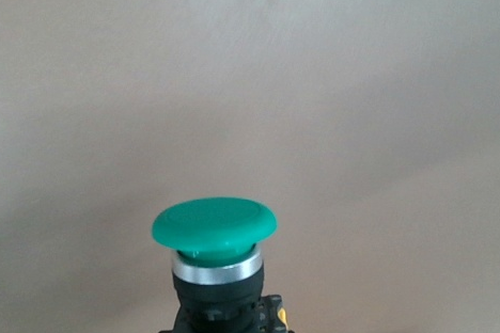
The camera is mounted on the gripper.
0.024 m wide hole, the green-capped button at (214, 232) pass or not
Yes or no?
no
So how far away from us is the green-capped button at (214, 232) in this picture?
It's 0.121 m away.
